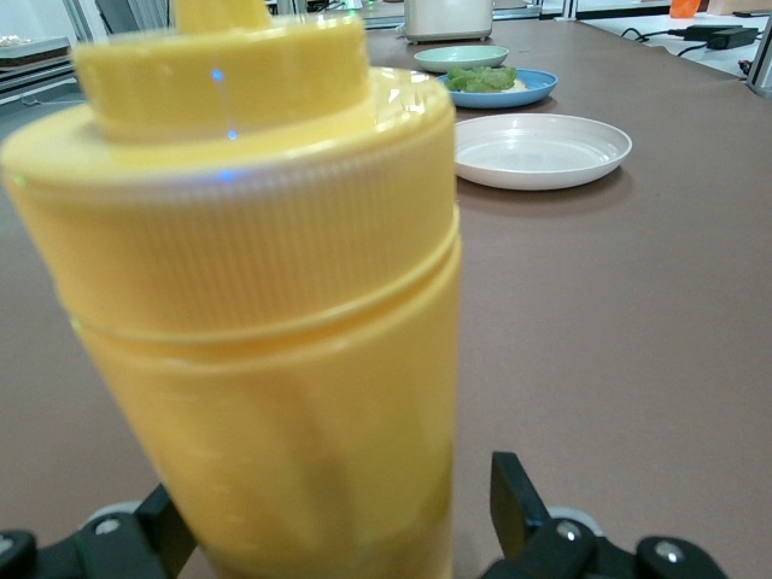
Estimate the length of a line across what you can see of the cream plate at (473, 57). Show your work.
True size ≈ 20.0 cm
Edge pixels: (417, 63), (508, 52)
Size in the image = √((508 − 417)² + (63 − 52)²) = 92 px
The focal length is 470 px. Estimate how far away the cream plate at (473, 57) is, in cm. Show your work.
Distance from the camera = focal length × true size / size in the image = 470 × 20.0 / 92 = 102.2 cm
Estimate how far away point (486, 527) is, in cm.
17.8
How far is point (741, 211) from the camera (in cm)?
37.2
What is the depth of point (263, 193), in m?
0.06
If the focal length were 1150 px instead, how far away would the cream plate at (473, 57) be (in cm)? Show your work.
Distance from the camera = focal length × true size / size in the image = 1150 × 20.0 / 92 = 250.0 cm
